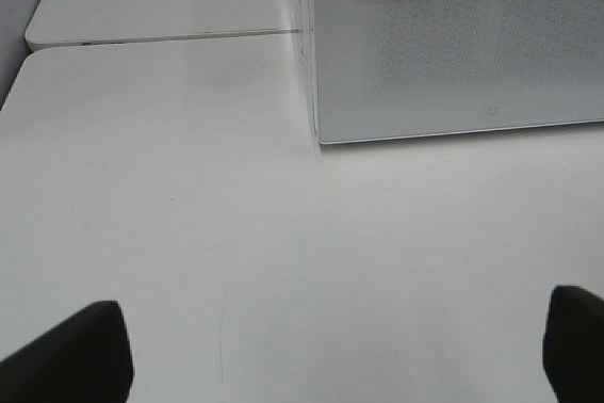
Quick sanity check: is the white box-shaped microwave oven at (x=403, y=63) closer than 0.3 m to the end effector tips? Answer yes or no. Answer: No
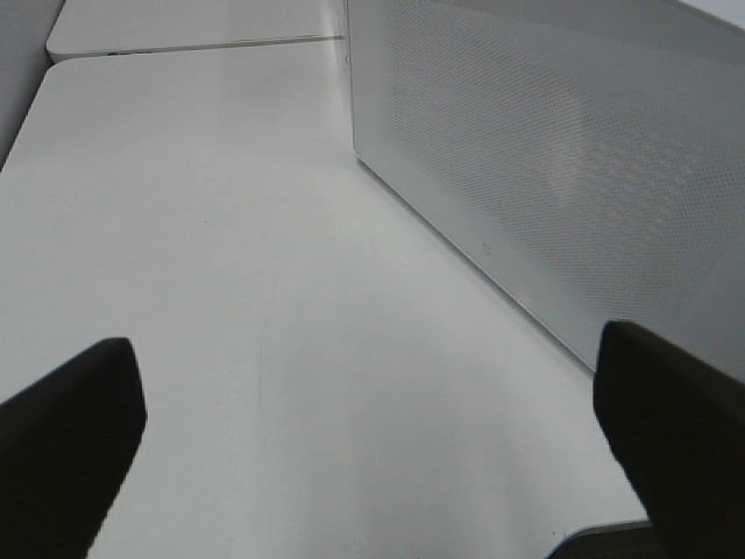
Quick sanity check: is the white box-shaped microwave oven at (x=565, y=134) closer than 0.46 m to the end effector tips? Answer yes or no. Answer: Yes
